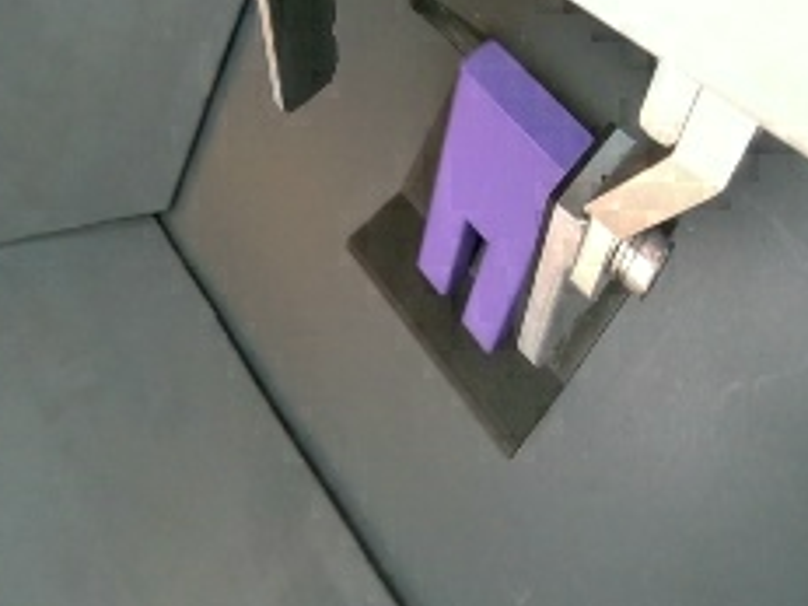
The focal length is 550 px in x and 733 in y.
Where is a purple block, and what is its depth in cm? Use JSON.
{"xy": [512, 141], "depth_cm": 20.2}
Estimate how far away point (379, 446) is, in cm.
34.0
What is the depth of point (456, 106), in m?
0.217
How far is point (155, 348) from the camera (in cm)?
39.0
